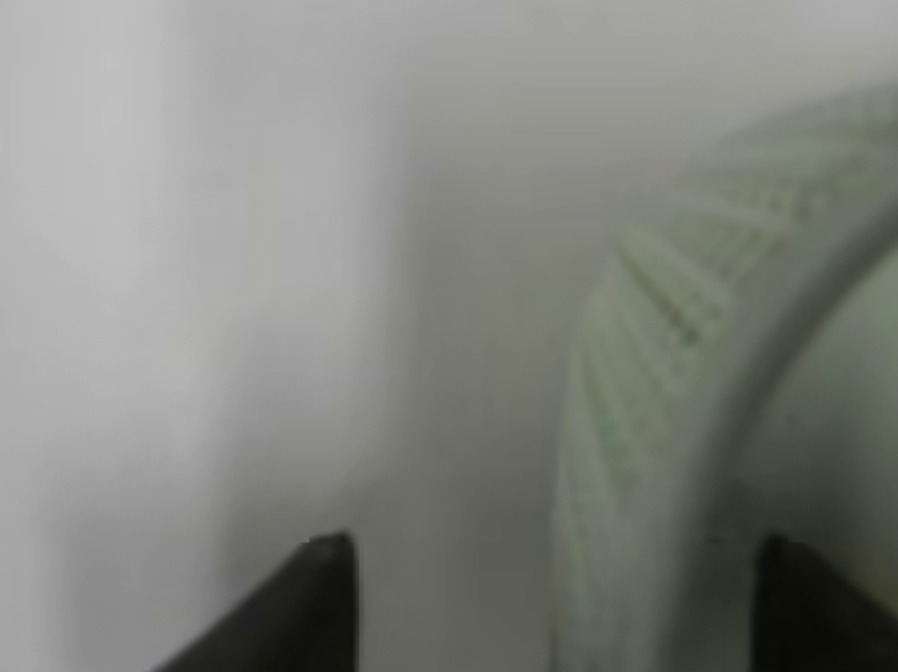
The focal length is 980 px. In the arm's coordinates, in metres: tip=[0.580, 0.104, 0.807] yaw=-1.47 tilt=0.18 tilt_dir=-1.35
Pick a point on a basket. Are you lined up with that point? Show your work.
Basket: at (693, 304)
Going straight down, the gripper lands at: (515, 493)
Error right in the image ≈ 0.023 m
Error up in the image ≈ 0.032 m
Image right, in the arm's axes = (cos(yaw), sin(yaw)) = (cos(-1.47), sin(-1.47)) = (0.101, -0.995)
Image up, in the arm's axes = (-sin(yaw), cos(yaw)) = (0.995, 0.101)
Move = error right × image right + error up × image up = 0.023 × (0.101, -0.995) + 0.032 × (0.995, 0.101) = (0.034, -0.020) m
New position = tip + move = (0.580, 0.104) + (0.034, -0.020) = (0.614, 0.084) m
Distance to move = √(0.034² + (-0.020)²) = 0.039 m
Lined up (within 0.02 m)? 0.039 ≥ 0.02, so no
